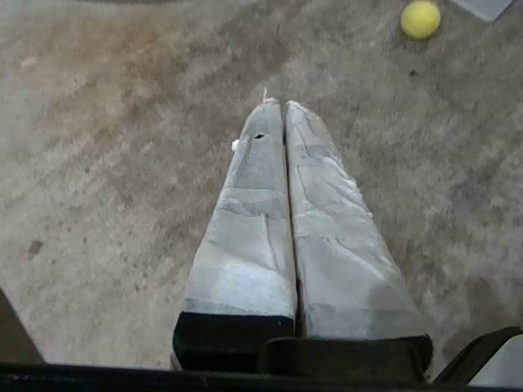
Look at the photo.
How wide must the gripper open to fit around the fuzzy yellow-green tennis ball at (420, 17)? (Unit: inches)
2.7
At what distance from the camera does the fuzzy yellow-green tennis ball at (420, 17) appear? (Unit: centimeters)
79.4
